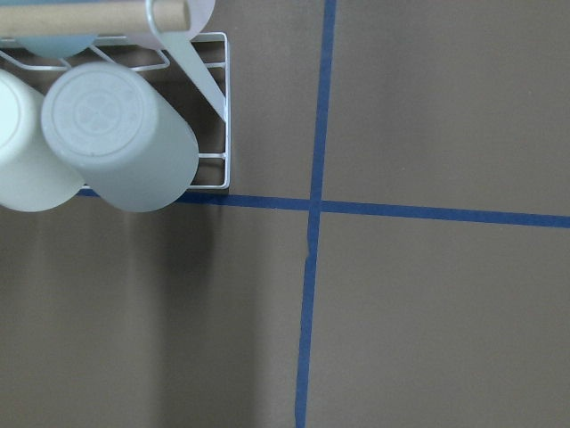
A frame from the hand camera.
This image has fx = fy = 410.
- the spot at pixel (94,275) z distance from camera (cm): 36.1
- depth at the spot at pixel (114,154) (cm): 20.1
- closer to viewer the spot at pixel (198,271) vs the spot at pixel (31,153): spot at pixel (31,153)
- depth to the spot at pixel (228,57) (cm): 35.4
- the spot at pixel (94,275) to the spot at pixel (114,154) straight line (cm): 19.8
- range to the spot at pixel (93,224) (cm): 36.1
